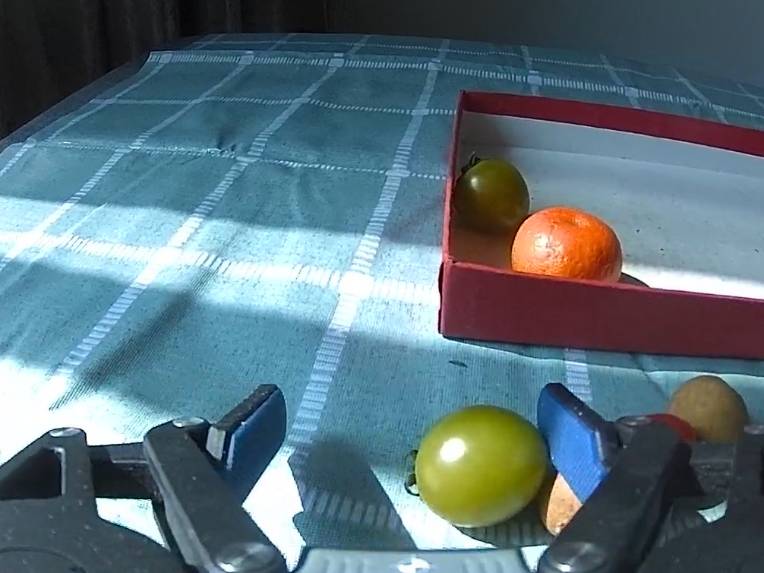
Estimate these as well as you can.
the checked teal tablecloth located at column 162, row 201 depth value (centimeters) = 27.9
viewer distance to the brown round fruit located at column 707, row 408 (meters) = 0.153
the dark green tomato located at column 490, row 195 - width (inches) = 1.3
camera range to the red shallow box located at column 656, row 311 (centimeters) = 18.7
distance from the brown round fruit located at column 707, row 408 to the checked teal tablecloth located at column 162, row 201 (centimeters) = 26.7
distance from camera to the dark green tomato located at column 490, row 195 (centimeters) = 24.5
